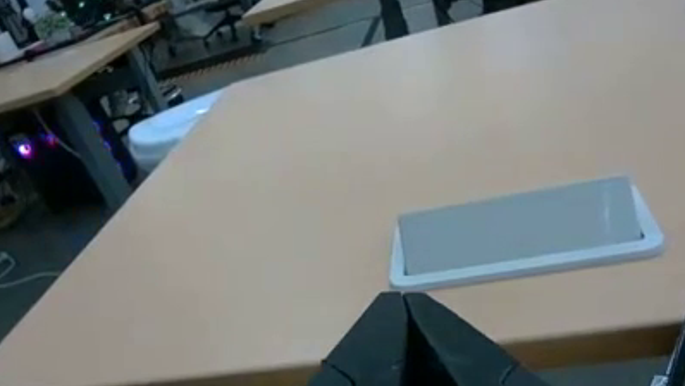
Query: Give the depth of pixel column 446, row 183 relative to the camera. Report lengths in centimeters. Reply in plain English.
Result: The estimated depth of pixel column 446, row 183 from the camera is 49.2 cm.
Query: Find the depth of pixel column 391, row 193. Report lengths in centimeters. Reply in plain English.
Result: Pixel column 391, row 193 appears at a camera distance of 50.5 cm.
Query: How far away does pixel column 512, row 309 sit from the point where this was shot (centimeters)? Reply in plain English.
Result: The camera is separated from pixel column 512, row 309 by 33.7 cm.
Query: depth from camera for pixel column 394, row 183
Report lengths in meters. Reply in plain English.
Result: The distance between the lens and pixel column 394, row 183 is 0.519 m.
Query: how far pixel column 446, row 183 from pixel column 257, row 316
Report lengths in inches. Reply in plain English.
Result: The real-world distance between pixel column 446, row 183 and pixel column 257, row 316 is approximately 7.9 in.
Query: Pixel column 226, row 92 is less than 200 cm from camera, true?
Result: Yep
